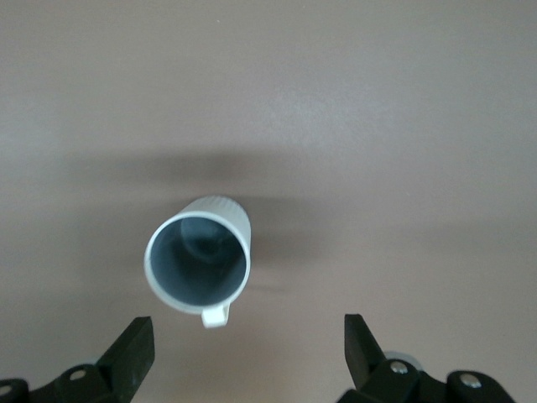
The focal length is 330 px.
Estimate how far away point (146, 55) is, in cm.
31.4
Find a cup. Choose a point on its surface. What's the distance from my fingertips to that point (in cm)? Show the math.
Where the fingertips would meet: at (249, 321), depth ≈ 16.4 cm
Cup: at (196, 260), depth ≈ 34.3 cm
Forward = object depth − fingertip depth = 34.3 − 16.4 = 17.9 cm
Right of the fingertips ≈ -6.7 cm
Down from the fingertips ≈ 0.1 cm
Total distance = √(forward² + right² + down²) = √(17.9² + (-6.7)² + 0.1²) = 19.1 cm
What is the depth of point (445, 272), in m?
0.36
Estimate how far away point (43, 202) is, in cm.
34.0
